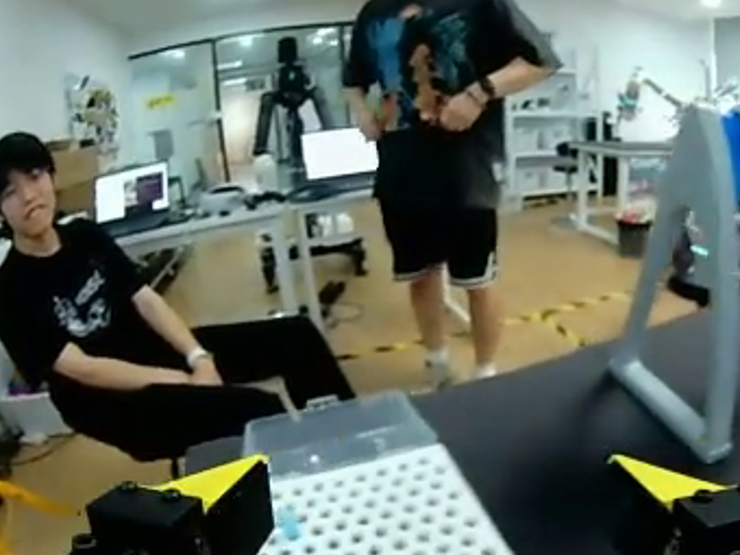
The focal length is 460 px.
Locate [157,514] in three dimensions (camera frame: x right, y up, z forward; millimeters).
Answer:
(-40, -42, 70)

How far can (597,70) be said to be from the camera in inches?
174.76

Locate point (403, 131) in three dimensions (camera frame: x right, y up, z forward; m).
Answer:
(0.086, 0.404, 1.236)

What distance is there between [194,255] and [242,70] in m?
2.587

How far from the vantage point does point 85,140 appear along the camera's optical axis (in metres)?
3.513

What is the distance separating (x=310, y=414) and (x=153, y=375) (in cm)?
69.9

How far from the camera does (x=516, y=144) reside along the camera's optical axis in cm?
453.3

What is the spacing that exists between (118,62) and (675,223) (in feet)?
18.892

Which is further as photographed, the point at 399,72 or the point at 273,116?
the point at 273,116

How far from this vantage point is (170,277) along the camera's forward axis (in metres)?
3.576

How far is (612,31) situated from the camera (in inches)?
170.99

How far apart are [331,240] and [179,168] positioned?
341.5 centimetres

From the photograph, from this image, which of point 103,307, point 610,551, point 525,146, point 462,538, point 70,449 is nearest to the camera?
point 462,538

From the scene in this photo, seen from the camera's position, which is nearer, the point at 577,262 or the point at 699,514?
the point at 699,514

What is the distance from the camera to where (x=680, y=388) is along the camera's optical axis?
37.4 cm

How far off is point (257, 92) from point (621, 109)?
4272 millimetres

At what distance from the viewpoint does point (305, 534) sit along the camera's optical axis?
217mm

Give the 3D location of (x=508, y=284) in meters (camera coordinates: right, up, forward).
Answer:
(0.824, -0.038, 2.683)

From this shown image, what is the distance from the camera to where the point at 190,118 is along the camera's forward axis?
5242 mm

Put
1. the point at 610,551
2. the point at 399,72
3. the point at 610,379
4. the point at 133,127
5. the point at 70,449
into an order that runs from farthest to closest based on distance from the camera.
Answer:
the point at 133,127 > the point at 70,449 > the point at 399,72 > the point at 610,379 > the point at 610,551

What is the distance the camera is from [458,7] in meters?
1.037

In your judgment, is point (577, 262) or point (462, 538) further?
point (577, 262)

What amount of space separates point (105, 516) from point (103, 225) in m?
1.969
